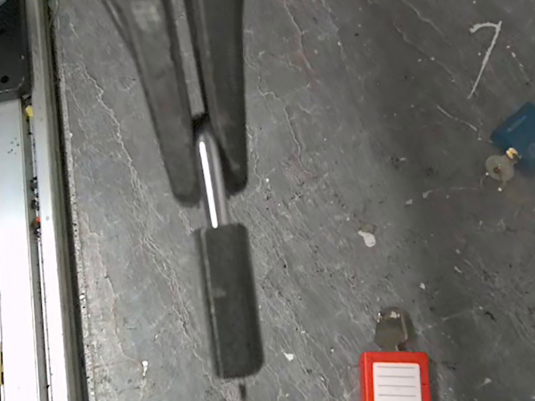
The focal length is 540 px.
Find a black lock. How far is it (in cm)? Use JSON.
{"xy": [231, 302], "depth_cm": 10.5}
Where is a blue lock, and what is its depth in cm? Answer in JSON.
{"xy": [528, 147], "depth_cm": 36.5}
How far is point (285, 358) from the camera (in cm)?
34.0
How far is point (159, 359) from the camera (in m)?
0.342
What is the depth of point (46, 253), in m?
0.365
